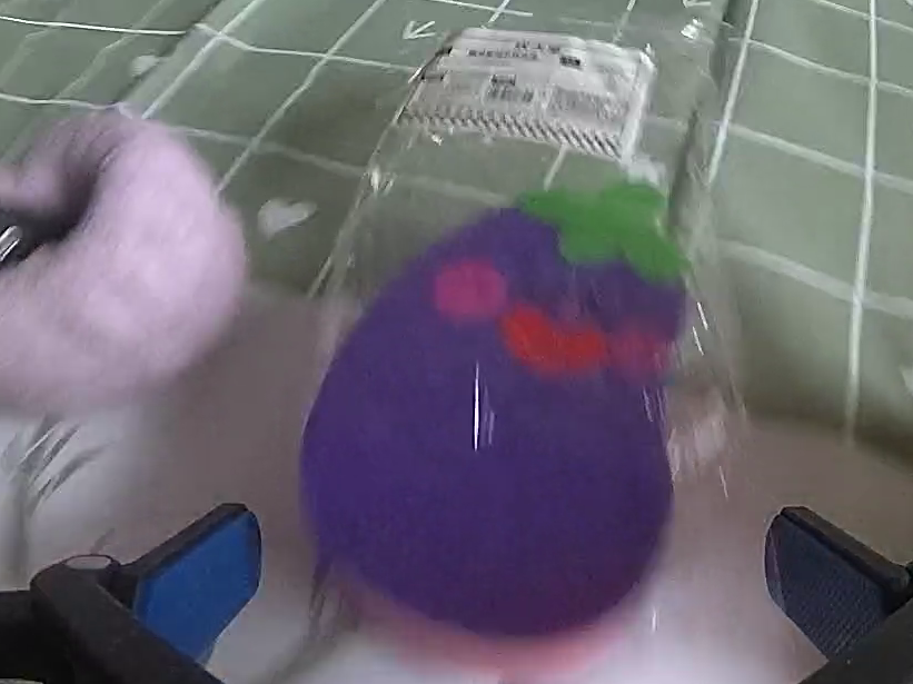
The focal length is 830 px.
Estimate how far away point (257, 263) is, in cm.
22.5
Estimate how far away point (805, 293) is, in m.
0.217
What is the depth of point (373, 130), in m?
0.259
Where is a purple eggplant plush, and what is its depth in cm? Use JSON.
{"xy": [482, 458], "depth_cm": 13.9}
